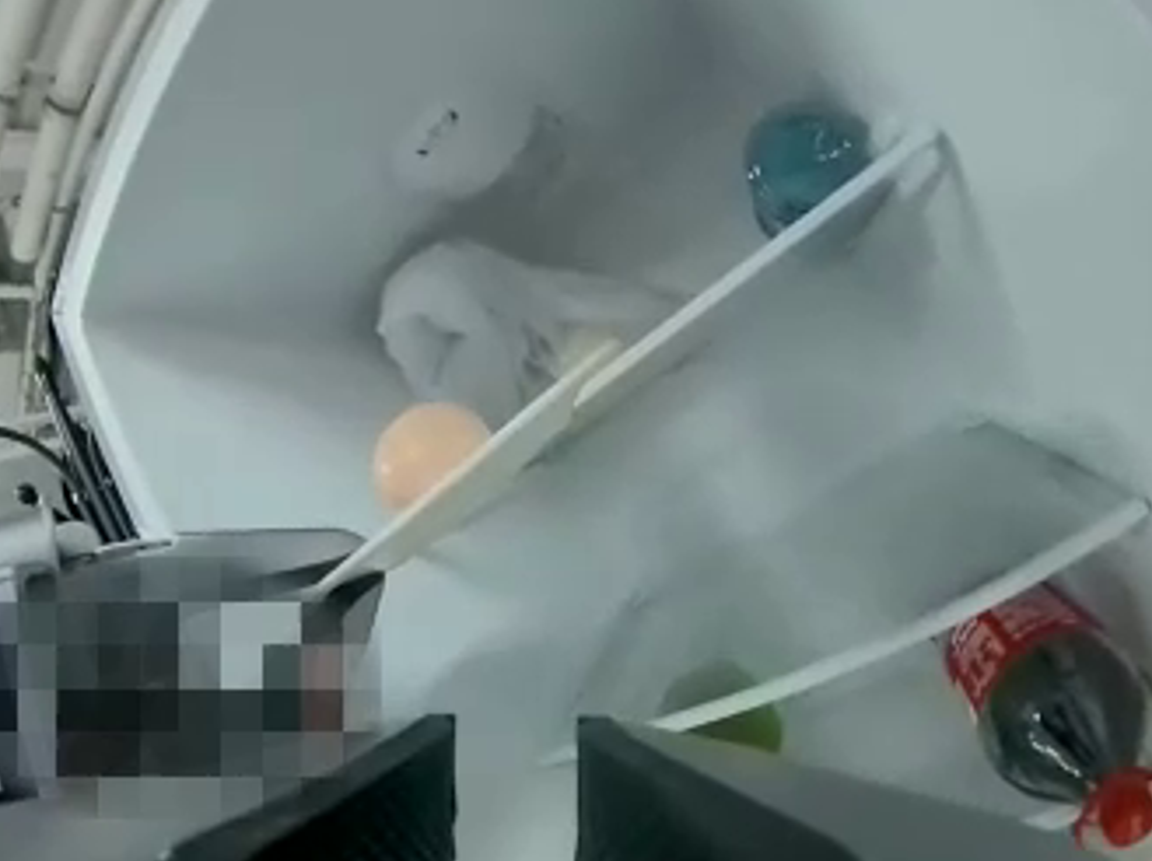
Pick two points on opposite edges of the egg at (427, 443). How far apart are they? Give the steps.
Physical span ≈ 4.7 cm
Edge pixels: (375, 496), (464, 407)
Span in the image = √((464 − 375)² + (496 − 407)²) = 126 px
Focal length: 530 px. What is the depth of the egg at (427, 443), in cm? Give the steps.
Distance from the camera = focal length × physical span ÷ span in the image = 530 × 4.7 ÷ 126 = 19.8 cm
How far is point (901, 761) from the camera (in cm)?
42.6
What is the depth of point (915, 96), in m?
0.174
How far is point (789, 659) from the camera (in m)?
0.528
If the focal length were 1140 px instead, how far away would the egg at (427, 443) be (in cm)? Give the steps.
Distance from the camera = focal length × physical span ÷ span in the image = 1140 × 4.7 ÷ 126 = 42.5 cm
